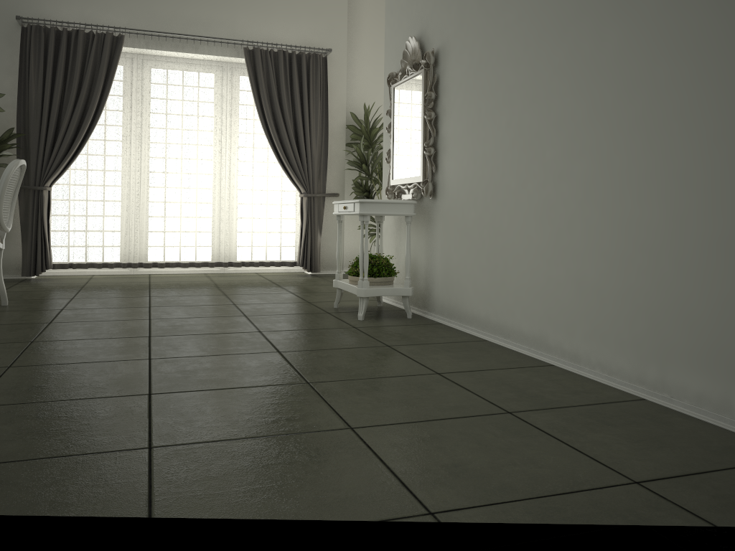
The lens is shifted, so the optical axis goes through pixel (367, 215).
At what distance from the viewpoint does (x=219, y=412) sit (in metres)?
2.19

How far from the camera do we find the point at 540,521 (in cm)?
143

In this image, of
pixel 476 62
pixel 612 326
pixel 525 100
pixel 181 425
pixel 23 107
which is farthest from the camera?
pixel 23 107

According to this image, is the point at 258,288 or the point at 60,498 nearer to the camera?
the point at 60,498

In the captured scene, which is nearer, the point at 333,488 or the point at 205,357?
the point at 333,488

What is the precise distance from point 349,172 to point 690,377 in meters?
6.05

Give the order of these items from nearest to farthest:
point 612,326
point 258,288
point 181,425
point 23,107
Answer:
point 181,425
point 612,326
point 258,288
point 23,107

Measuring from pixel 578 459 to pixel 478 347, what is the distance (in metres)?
1.56

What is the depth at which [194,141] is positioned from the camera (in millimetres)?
7124

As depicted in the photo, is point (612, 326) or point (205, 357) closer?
point (612, 326)

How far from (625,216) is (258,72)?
532 cm

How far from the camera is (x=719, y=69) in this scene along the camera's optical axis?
218 centimetres

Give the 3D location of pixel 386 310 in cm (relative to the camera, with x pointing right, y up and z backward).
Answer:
(14, -70, -468)

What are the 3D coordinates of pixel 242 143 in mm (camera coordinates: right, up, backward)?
(-1421, 819, -7230)

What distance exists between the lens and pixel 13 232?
21.5ft

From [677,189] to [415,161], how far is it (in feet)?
7.59

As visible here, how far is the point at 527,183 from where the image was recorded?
10.7 feet

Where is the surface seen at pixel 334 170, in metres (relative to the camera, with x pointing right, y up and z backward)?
(-0.40, 0.55, -7.67)

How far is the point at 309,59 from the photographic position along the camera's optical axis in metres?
7.33

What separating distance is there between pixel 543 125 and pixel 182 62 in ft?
16.6

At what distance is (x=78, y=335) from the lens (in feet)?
11.6

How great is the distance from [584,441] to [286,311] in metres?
2.90

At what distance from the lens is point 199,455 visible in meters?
1.80
